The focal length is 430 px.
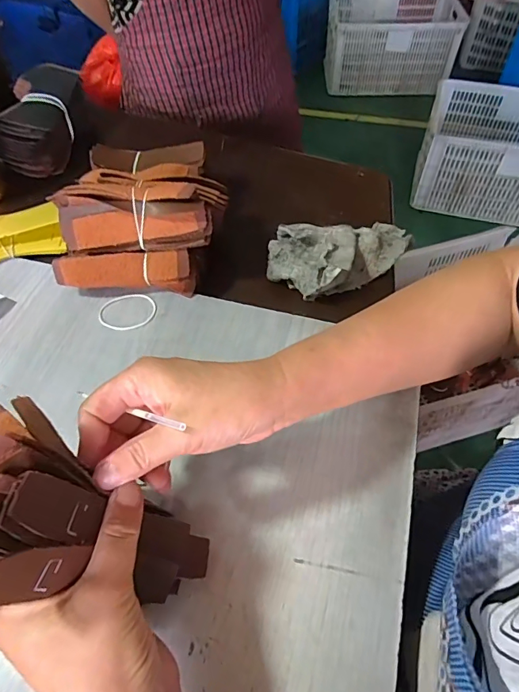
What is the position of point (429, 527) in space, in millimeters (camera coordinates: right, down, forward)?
(166, 176, 424)

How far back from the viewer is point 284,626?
28.1cm

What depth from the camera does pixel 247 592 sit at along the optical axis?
29.3 cm

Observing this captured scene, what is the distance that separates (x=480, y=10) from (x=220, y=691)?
8.358 ft

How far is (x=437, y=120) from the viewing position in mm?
1727

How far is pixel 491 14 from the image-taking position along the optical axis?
6.254 feet

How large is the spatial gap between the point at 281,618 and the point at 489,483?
15.8 cm

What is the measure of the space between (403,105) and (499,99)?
68.7 centimetres

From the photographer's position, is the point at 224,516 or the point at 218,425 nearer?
the point at 218,425

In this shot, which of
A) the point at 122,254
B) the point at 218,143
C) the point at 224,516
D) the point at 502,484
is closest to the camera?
the point at 502,484

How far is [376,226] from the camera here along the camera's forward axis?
0.489m

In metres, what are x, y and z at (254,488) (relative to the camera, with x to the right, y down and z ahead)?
(-0.004, 0.109, 0.334)

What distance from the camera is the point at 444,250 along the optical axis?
113.1 centimetres

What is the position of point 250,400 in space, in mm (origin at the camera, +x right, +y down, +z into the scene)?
(-6, 33, 257)

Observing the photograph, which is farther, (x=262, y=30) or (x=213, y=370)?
(x=262, y=30)

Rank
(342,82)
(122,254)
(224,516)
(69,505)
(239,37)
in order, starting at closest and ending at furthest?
(69,505) < (224,516) < (122,254) < (239,37) < (342,82)

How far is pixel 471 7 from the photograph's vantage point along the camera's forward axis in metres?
2.010

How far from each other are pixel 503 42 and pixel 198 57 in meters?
2.065

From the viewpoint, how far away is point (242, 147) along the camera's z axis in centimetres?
60.7

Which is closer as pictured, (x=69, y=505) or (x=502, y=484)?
(x=69, y=505)

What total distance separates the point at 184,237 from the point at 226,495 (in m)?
0.232

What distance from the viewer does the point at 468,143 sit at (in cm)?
143.2

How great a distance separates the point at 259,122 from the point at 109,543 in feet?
2.619
